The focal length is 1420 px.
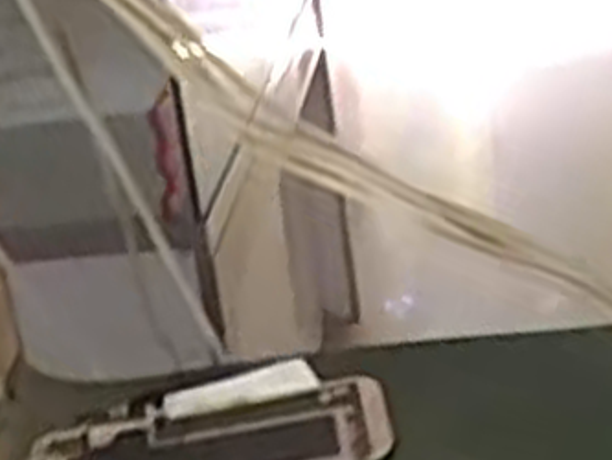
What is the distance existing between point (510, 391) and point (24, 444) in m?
0.213

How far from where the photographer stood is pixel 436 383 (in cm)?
65.8

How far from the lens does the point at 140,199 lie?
557mm

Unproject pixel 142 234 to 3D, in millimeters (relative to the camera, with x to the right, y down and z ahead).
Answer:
(-64, 2, 583)

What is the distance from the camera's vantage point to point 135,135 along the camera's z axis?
0.533m

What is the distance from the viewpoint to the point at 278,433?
58.3 cm

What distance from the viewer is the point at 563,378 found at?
63.5cm

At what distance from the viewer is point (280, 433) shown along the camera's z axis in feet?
1.914

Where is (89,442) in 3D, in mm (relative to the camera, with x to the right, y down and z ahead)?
(-88, 88, 600)

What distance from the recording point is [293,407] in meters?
0.597

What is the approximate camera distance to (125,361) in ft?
2.131

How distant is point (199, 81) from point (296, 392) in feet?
0.531

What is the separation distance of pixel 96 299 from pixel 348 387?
116 mm

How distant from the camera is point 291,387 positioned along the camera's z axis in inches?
24.19

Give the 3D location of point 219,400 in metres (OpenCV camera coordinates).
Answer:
(-0.036, 0.073, 0.613)
